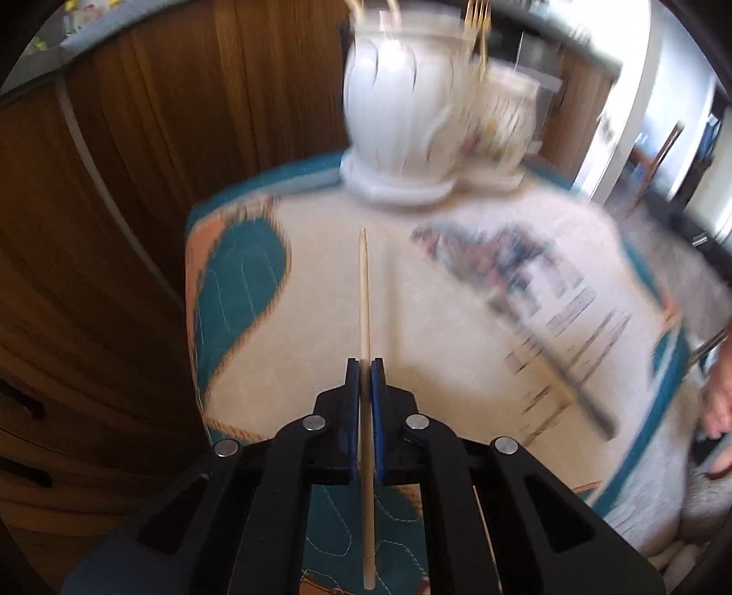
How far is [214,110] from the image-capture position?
1.029ft

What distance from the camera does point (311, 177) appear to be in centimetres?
24.3

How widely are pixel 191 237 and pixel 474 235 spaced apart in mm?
240

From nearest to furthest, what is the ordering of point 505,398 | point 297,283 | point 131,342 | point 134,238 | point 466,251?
point 505,398 → point 297,283 → point 466,251 → point 131,342 → point 134,238

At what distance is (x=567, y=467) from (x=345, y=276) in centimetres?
18.8

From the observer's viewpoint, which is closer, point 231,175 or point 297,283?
point 297,283

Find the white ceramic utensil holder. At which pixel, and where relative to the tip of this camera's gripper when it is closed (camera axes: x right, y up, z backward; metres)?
(412, 115), offset (0.031, 0.148, -0.014)

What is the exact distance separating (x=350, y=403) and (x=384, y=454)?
0.024 meters

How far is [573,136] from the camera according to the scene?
0.670 m

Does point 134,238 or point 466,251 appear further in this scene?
point 134,238

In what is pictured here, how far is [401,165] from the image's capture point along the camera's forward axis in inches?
7.25

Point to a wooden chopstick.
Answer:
(365, 293)

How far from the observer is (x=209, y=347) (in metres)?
0.151

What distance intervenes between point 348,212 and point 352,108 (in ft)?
0.276

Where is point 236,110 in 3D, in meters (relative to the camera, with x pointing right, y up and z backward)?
(-0.196, 0.295, -0.332)

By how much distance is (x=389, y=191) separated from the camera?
20.3 cm

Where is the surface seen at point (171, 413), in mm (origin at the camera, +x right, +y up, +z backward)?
(-326, -192, -371)

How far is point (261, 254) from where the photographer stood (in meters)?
0.189

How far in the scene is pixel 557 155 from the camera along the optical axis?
72.9 cm
